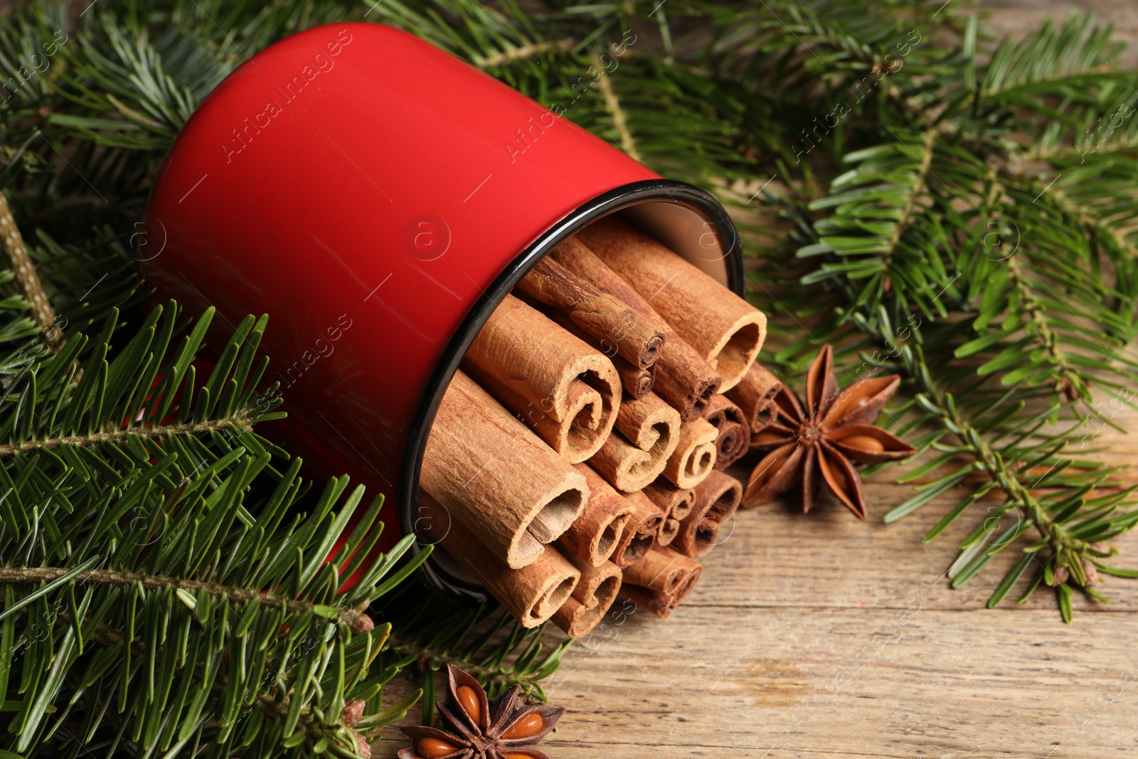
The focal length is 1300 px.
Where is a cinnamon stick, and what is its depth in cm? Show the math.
Pixel: (498, 476)
Endpoints: (441, 403), (552, 540)
Size in pixels = √((552 − 441)² + (540 − 403)²) = 176 px
Real size ≈ 2.7 cm
Distance = focal length × real size / size in pixels = 1300 × 2.7 / 176 = 19.9 cm
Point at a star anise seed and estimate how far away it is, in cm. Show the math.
Pixel: (823, 438)
Endpoints: (745, 504), (898, 377)
Size in pixels = √((898 − 745)² + (504 − 377)²) = 199 px
Real size ≈ 3.8 cm
Distance = focal length × real size / size in pixels = 1300 × 3.8 / 199 = 24.8 cm
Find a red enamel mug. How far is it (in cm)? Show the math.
Pixel: (388, 227)
Endpoints: (142, 250), (716, 205)
Size in pixels = √((716 − 142)² + (250 − 205)²) = 576 px
Real size ≈ 9.0 cm
Distance = focal length × real size / size in pixels = 1300 × 9.0 / 576 = 20.3 cm
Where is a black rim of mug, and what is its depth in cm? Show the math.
Pixel: (492, 303)
Endpoints: (400, 525), (666, 180)
Size in pixels = √((666 − 400)² + (525 − 180)²) = 436 px
Real size ≈ 6.6 cm
Distance = focal length × real size / size in pixels = 1300 × 6.6 / 436 = 19.7 cm
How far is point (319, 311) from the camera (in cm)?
19.9
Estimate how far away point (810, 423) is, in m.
0.252
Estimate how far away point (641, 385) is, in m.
0.211
